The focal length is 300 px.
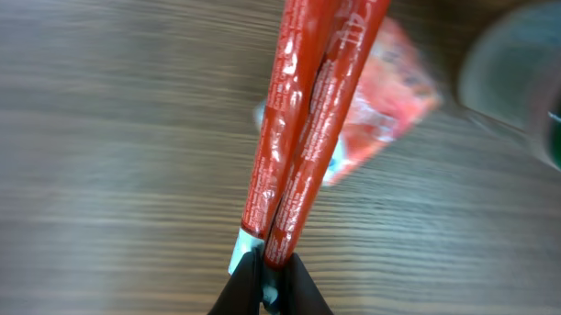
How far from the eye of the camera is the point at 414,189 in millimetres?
200

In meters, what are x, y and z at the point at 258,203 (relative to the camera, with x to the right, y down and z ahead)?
(-0.006, 0.013, 0.082)

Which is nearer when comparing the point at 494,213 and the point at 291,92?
the point at 291,92

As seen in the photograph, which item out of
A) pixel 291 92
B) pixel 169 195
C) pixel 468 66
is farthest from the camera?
pixel 169 195

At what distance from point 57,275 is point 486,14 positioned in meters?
0.32

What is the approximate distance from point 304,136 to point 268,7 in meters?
0.09

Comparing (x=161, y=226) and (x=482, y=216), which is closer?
(x=161, y=226)

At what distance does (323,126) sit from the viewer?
2.89 inches

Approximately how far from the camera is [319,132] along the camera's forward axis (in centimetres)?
7.4

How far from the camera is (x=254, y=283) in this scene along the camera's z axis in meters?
0.07

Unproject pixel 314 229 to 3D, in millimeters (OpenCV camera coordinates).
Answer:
(24, 50, 209)

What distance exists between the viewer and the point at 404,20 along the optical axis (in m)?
0.15

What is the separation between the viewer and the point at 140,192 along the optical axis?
0.18m

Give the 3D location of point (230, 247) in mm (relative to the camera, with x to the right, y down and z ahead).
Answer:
(-36, 64, 211)

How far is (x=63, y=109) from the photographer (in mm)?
155

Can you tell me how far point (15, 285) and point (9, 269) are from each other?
1.6 centimetres

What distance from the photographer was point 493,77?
140mm

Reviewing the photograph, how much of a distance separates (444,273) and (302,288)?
0.23 m

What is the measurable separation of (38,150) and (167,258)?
10.7cm

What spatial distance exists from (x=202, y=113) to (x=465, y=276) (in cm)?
24.7

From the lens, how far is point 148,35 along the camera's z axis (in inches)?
5.59

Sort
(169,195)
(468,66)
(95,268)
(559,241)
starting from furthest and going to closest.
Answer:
1. (559,241)
2. (95,268)
3. (169,195)
4. (468,66)

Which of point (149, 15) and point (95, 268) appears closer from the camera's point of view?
point (149, 15)
